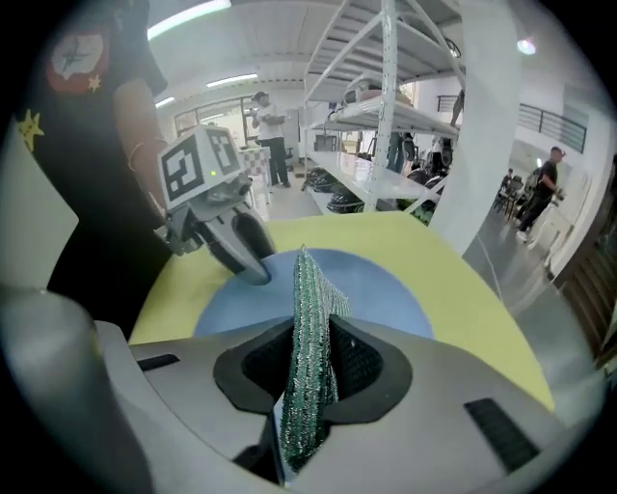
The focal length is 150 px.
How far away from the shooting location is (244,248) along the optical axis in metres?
0.158

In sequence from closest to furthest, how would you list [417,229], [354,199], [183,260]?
1. [183,260]
2. [417,229]
3. [354,199]

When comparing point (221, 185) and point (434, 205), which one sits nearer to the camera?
point (221, 185)

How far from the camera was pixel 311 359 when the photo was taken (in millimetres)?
68

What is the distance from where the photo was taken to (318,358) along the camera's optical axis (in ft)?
0.228

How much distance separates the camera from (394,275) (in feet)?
0.730

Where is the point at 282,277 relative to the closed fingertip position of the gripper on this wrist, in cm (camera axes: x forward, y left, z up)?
(9.4, 3.8, 0.9)

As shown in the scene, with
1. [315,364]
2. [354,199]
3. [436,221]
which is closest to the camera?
[315,364]

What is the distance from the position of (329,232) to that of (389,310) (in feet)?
0.644

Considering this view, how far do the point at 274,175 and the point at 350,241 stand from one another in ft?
9.406

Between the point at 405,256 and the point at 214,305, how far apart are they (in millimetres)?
320

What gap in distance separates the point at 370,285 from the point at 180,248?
9.90 inches

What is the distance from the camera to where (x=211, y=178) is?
0.117 meters

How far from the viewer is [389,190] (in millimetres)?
709

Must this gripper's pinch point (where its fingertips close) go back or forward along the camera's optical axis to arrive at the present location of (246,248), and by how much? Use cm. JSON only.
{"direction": "forward", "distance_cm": 5.4}

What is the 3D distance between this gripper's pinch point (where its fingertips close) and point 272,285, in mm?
99

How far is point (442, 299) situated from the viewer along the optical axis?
180 millimetres

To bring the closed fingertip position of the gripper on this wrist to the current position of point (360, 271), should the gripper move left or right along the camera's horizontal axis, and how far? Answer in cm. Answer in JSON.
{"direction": "right", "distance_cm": 7.2}

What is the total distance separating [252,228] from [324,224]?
0.176m

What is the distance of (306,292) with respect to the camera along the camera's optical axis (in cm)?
10.2

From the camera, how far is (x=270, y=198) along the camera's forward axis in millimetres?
2261

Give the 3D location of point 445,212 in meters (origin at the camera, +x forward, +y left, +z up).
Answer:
(0.642, -0.736, 0.187)

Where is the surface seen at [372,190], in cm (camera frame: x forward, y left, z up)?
(61.3, -26.4, 25.3)

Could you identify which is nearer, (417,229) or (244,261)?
(244,261)

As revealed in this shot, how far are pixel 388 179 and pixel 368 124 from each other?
0.642 meters

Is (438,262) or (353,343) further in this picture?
(438,262)

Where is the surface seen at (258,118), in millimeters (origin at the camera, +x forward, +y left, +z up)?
(2048, 1015, 2331)
